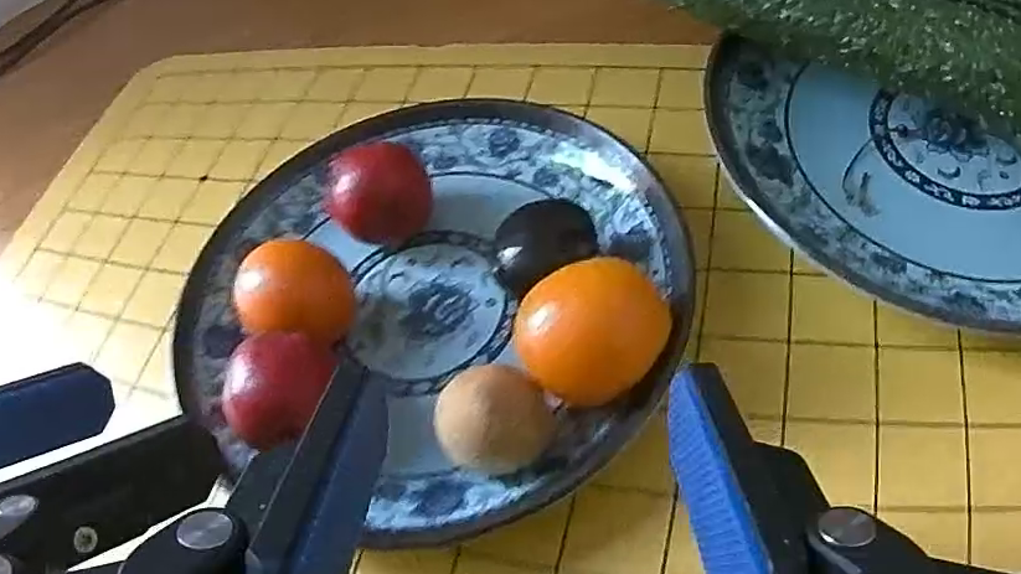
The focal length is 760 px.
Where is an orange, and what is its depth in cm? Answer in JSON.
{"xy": [594, 325], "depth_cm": 16.1}
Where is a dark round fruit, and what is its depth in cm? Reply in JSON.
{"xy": [546, 234], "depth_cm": 19.1}
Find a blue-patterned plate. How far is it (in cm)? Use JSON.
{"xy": [437, 314], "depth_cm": 20.8}
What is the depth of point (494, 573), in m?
0.158
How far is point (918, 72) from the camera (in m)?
0.195
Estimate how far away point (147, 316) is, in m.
0.231
